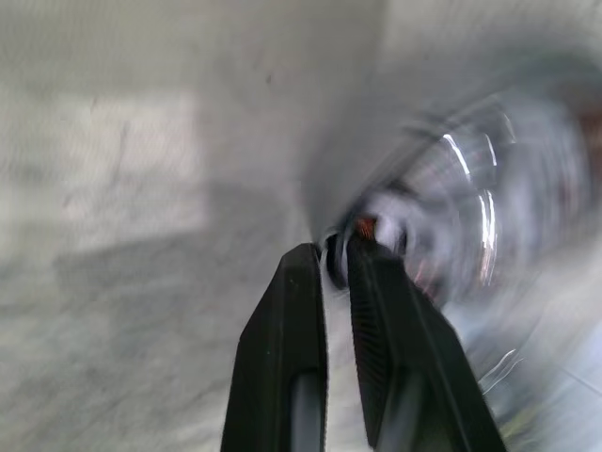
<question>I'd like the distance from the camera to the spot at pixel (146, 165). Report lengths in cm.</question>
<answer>It's about 8.1 centimetres away.</answer>
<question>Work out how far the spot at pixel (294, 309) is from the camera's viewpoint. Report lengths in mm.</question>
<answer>The camera is 69 millimetres from the spot at pixel (294, 309).</answer>
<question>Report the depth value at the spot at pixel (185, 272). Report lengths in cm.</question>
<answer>That's 9.5 centimetres.</answer>
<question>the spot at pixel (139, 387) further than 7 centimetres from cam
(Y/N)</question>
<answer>Y.</answer>
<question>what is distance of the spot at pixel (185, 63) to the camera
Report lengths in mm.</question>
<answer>That's 77 millimetres.</answer>
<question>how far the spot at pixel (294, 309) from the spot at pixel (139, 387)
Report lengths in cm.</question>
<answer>About 5.9 centimetres, straight-line.</answer>
